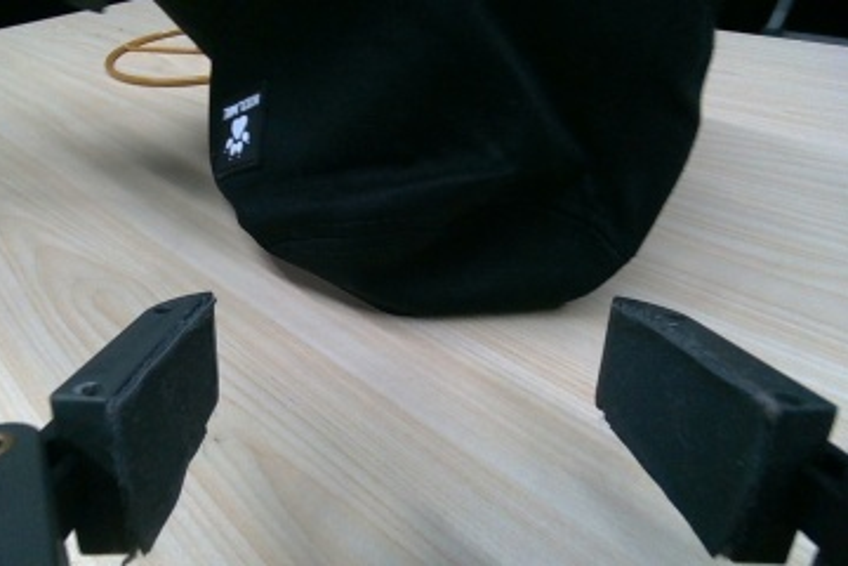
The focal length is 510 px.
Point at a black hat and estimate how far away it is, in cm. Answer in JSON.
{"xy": [453, 135], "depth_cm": 15.4}
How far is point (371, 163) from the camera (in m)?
0.17
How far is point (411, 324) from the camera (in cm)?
18.5
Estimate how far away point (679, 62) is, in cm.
14.1
